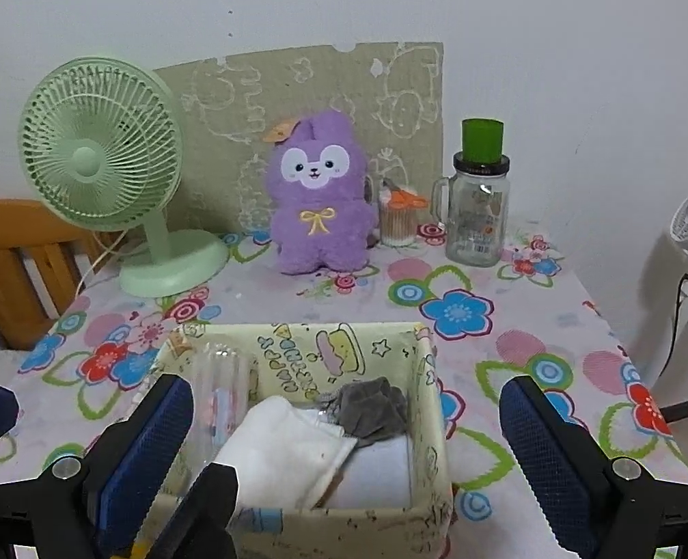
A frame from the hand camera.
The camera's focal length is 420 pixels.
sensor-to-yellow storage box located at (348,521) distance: 17.6 cm
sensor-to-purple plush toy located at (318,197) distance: 52.1 cm
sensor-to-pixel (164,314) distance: 49.5 cm
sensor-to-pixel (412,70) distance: 53.8 cm
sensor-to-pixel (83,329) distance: 47.2 cm
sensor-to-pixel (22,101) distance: 54.3 cm
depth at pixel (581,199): 62.6 cm
